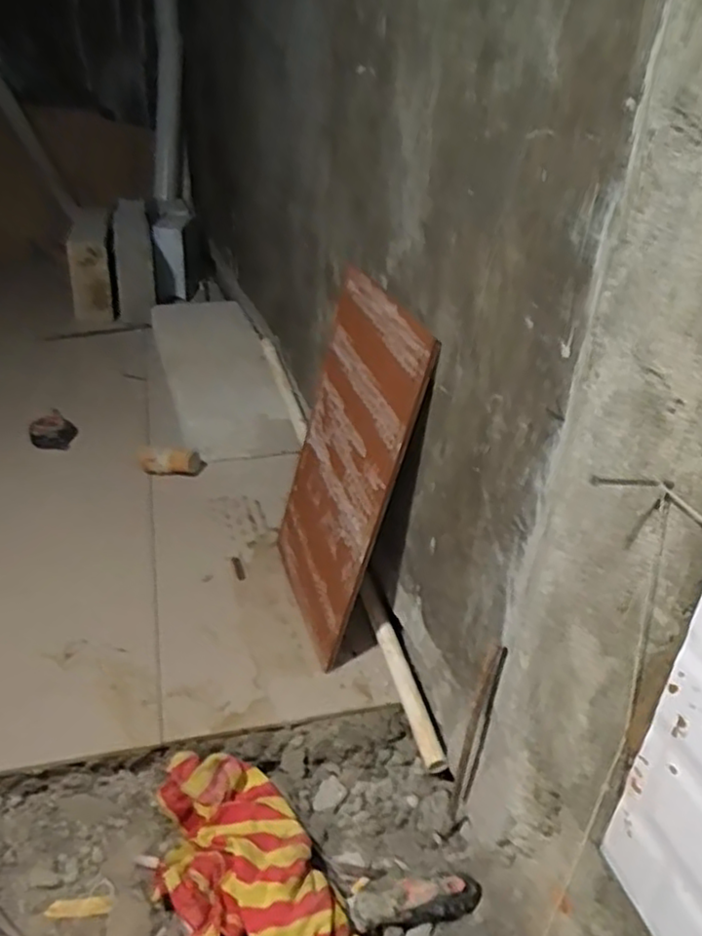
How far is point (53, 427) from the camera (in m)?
1.14
